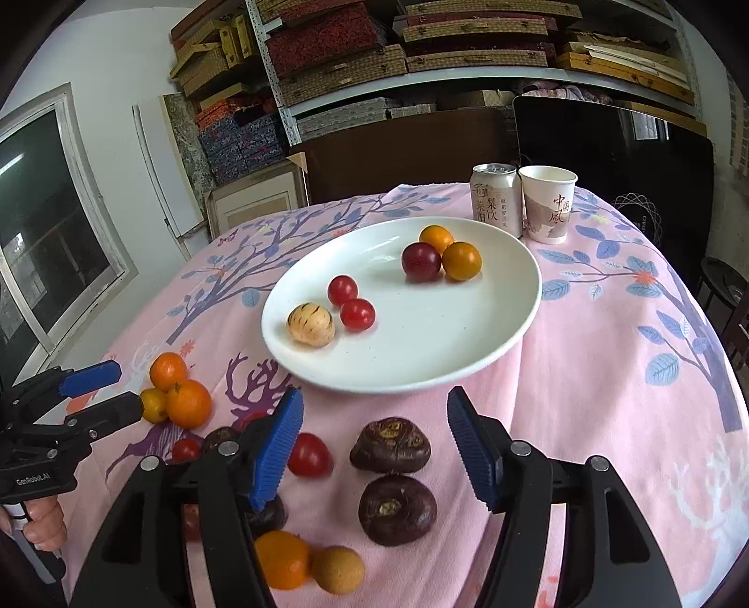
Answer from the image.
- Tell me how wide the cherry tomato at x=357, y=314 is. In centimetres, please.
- It measures about 2.8 centimetres.
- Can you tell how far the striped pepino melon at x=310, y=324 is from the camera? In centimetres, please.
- Close to 22.2 centimetres.
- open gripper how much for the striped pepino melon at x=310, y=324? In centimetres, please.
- Somewhere near 4.1 centimetres.
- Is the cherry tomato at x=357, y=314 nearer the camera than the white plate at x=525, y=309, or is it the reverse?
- It looks like the white plate is nearer.
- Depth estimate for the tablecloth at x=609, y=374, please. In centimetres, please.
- It's about 15.0 centimetres away.
